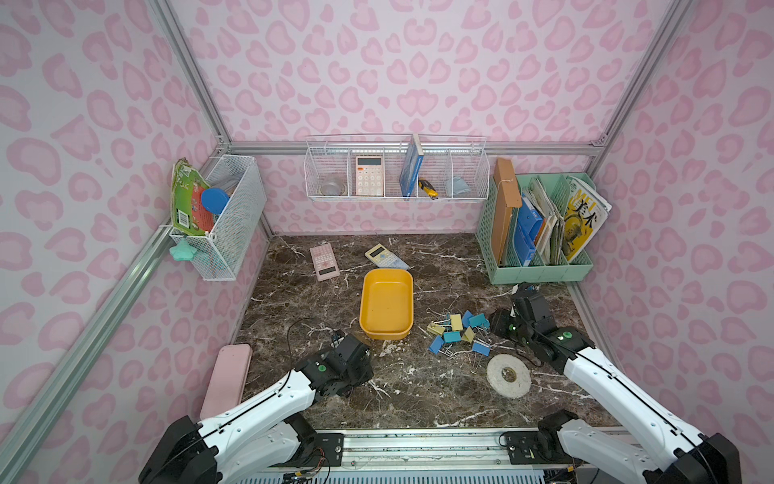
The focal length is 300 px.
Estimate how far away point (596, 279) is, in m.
1.052
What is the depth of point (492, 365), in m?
0.879
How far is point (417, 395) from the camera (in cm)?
83.5
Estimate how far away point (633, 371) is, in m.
0.886
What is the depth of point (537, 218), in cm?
95.6
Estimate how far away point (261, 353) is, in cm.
92.0
